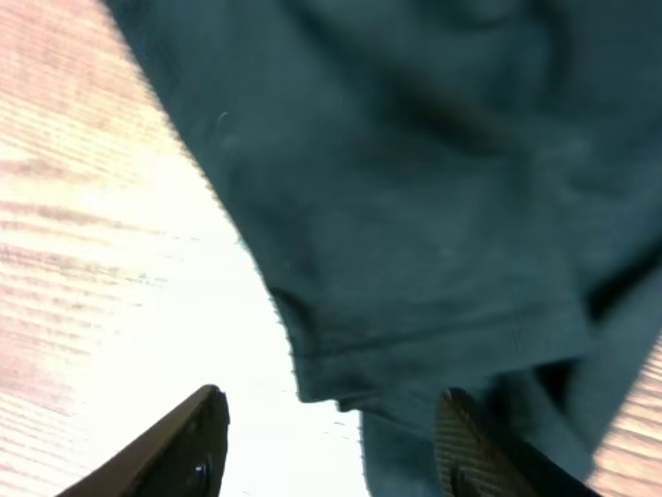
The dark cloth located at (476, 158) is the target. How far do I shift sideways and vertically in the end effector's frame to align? You'd move 5.8 cm right and 3.0 cm up.
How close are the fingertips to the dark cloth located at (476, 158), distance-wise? Distance is 12.3 cm.
